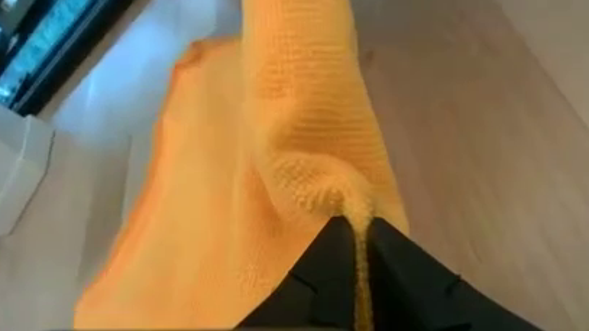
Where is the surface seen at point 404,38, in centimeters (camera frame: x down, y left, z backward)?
(-5.0, -4.3, -18.1)

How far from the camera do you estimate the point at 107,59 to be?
0.470 meters

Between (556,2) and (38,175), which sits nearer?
(556,2)

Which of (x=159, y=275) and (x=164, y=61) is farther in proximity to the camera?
(x=164, y=61)

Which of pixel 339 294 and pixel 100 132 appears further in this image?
pixel 100 132

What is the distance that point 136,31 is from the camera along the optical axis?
0.443 meters

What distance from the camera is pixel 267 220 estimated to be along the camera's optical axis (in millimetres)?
144

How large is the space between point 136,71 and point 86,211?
0.404ft

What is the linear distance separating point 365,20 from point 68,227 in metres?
0.276

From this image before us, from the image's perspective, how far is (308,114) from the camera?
4.96 inches

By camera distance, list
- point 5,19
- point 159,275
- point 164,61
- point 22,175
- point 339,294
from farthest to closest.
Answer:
point 5,19 > point 22,175 > point 164,61 > point 159,275 > point 339,294

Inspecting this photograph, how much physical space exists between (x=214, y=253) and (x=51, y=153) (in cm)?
35.0

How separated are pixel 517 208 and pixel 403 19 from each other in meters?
0.096

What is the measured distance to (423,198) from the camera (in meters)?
0.146

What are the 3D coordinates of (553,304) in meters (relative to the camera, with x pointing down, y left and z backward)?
(0.033, -0.061, -0.107)

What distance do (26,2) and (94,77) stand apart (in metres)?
1.549

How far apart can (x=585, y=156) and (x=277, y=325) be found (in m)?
0.097

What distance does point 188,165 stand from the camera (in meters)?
0.239

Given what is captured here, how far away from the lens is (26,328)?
334 mm

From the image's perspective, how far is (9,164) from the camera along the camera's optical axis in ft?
1.465

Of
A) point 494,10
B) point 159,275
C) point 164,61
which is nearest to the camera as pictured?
point 494,10

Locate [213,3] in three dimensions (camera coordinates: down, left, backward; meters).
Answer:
(-0.117, 0.058, -0.339)

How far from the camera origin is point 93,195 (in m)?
0.349
